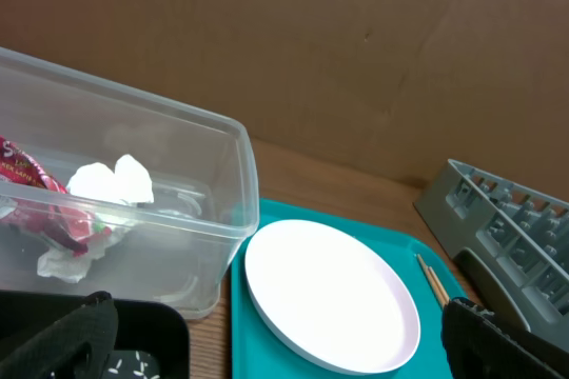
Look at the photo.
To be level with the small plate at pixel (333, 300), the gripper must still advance 18.7 cm.
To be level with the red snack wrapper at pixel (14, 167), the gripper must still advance 17.1 cm.
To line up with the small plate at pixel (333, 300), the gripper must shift right.
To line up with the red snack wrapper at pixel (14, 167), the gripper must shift left.
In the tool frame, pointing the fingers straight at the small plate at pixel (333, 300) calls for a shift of 5.2 cm right and 17.6 cm down.
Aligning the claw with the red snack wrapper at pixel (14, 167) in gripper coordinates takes 20.5 cm left and 2.7 cm down.
